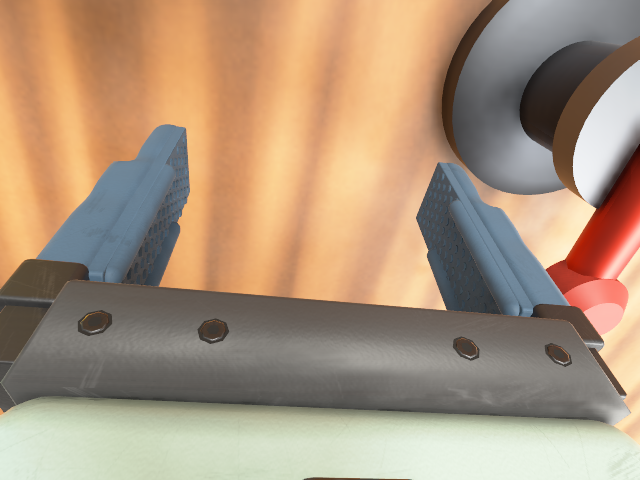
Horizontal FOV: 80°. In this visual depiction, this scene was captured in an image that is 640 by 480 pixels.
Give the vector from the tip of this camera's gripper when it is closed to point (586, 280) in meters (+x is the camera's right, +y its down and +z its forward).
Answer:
(0.101, 0.040, -0.012)

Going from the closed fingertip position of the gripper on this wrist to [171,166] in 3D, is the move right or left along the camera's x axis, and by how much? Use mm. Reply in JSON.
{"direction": "left", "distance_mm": 42}

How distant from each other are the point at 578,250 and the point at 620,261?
0.042 ft

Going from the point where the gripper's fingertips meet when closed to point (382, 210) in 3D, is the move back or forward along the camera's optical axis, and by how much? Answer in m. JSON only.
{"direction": "forward", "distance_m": 0.064}

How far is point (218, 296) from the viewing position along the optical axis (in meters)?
0.066

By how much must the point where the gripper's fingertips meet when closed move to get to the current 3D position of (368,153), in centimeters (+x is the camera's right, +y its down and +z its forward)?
(2.8, -1.9, 4.5)

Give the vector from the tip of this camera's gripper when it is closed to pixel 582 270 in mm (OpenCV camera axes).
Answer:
(101, 37, -10)

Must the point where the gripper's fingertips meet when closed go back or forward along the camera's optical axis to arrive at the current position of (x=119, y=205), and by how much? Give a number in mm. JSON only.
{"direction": "back", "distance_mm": 56}

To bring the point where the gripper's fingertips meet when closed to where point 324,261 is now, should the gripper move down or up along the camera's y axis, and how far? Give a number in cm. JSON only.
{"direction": "down", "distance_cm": 3.8}

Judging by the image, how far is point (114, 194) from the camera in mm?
99

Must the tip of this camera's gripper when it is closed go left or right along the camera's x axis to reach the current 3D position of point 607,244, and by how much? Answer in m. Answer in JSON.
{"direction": "right", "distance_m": 0.104}

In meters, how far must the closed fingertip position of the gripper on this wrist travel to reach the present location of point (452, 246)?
0.060

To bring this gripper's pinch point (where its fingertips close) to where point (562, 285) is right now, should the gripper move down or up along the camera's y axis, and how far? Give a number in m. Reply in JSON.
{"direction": "down", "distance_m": 0.042}

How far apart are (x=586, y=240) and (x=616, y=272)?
15 millimetres

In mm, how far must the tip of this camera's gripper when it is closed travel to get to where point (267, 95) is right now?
54

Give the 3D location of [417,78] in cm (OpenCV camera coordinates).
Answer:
(4.6, -7.5, 17.8)

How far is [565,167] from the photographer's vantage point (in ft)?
0.434

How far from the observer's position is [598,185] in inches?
5.19

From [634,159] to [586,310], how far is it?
54 millimetres

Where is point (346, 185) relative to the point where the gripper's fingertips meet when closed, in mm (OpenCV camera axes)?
(17, -4, 54)
